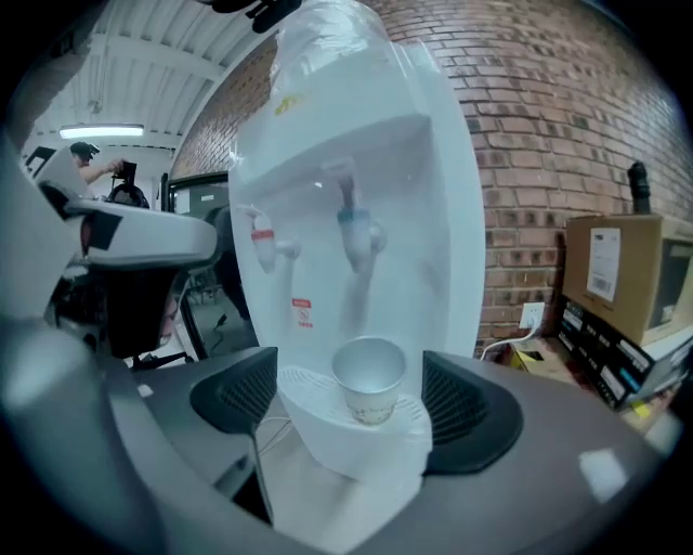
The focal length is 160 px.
The estimated depth of the surface at 232,190 from the camera is 8.0 inches.
Measured from the camera, the farther of the surface at 481,160 and the surface at 236,198 is the surface at 481,160.
For the surface at 206,239 versus the surface at 232,181, closer to the camera is the surface at 206,239.
The surface at 213,234 is at a depth of 3.0 inches.
From the viewpoint of this photo, the surface at 262,399 is 2.5 inches away.
